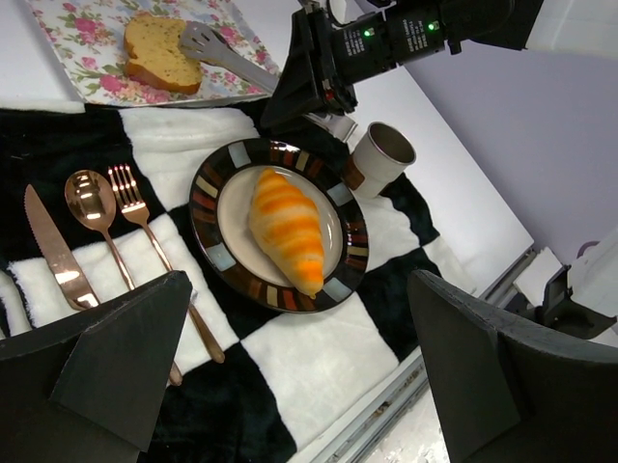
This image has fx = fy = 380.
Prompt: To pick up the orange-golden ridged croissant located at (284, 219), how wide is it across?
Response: 7.3 cm

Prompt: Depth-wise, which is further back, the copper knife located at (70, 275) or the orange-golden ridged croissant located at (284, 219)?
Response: the orange-golden ridged croissant

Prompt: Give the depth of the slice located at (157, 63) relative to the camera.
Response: 44.8 cm

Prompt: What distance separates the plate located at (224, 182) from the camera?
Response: 41.7 cm

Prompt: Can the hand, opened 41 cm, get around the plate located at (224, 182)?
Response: yes

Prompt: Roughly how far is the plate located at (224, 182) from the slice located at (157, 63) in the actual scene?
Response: 17.5 cm

